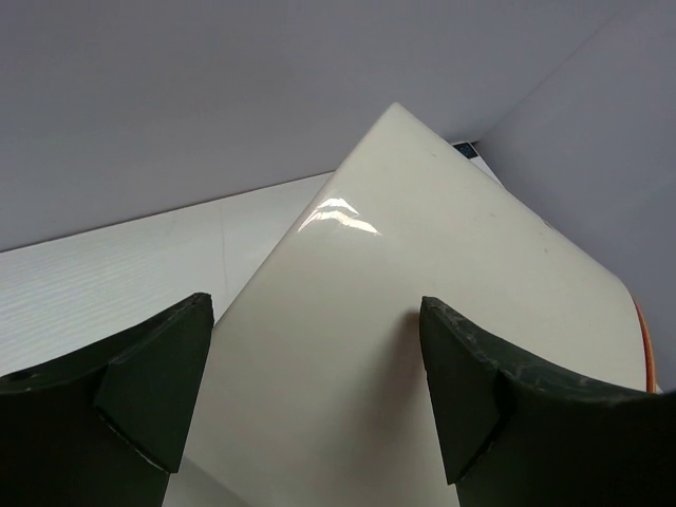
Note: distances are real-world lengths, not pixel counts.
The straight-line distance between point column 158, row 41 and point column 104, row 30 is 31 mm.
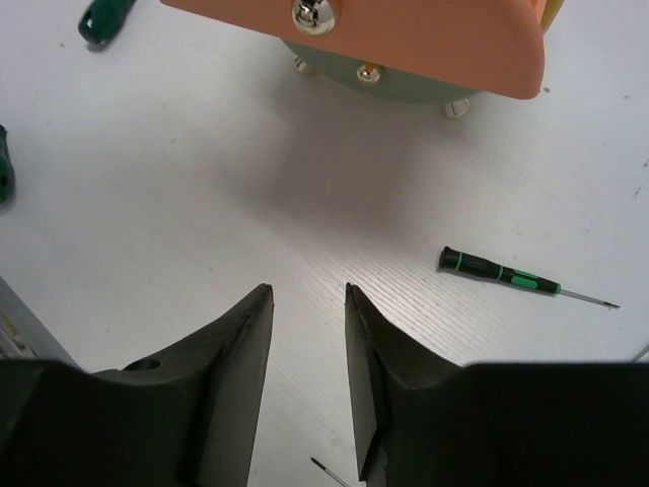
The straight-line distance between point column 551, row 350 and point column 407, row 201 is 170 mm.
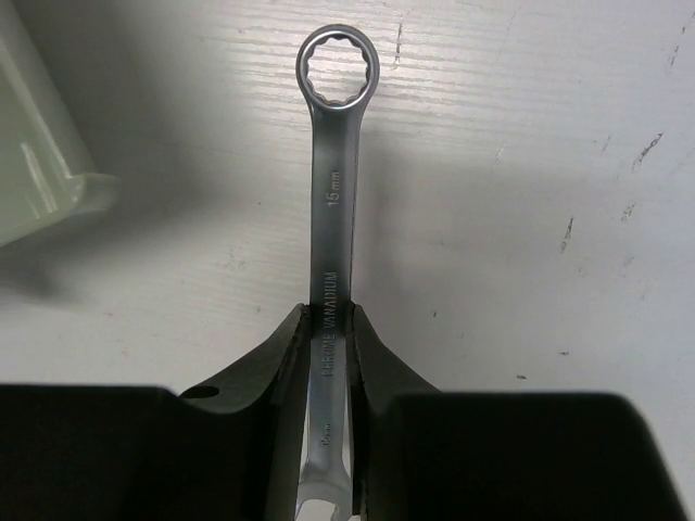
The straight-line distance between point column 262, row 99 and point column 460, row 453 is 171 mm.
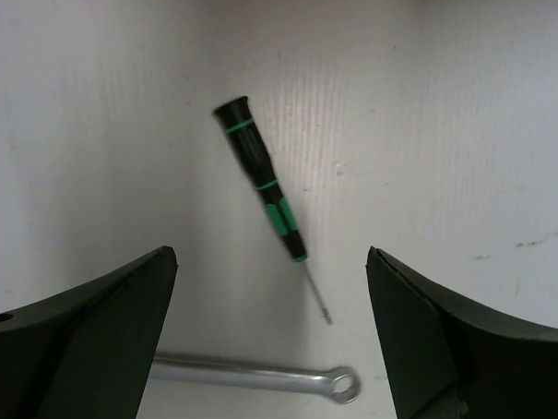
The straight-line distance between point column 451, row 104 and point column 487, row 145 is 36 mm.
